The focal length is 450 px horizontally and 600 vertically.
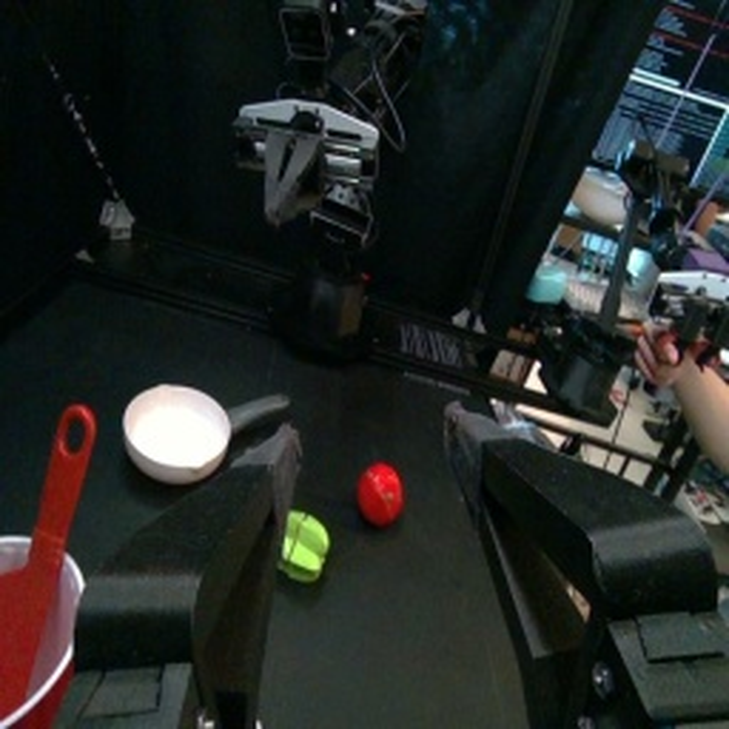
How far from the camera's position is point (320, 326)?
28.44 inches

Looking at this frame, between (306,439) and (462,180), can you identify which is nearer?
(306,439)

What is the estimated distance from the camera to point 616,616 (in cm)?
7.1

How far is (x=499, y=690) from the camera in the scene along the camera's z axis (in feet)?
1.40

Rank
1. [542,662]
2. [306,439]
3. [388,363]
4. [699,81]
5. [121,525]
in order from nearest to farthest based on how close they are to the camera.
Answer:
[542,662]
[121,525]
[306,439]
[388,363]
[699,81]

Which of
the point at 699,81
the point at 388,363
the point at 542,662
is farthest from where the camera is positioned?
the point at 699,81

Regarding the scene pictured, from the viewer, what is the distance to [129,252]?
0.79 metres

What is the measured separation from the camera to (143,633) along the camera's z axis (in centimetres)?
6.8

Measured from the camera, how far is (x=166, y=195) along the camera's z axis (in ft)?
2.83

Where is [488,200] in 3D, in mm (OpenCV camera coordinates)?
(239, -245, 873)

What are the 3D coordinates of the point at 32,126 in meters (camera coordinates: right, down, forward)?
(-0.463, -0.251, 0.614)

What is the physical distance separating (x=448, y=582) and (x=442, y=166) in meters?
0.59

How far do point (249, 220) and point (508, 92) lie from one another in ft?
1.70

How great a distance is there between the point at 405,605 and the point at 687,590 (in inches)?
16.62

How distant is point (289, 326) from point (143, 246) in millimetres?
319

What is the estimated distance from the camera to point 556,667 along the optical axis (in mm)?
99

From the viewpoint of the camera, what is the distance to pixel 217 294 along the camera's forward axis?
0.77 m

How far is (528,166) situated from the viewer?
0.85 m

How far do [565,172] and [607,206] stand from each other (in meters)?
0.37

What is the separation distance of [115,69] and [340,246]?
485 millimetres

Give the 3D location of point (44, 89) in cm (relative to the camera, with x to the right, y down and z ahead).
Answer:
(-45.3, -29.4, 62.2)

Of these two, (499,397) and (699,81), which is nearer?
(499,397)

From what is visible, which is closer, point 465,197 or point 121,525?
point 121,525
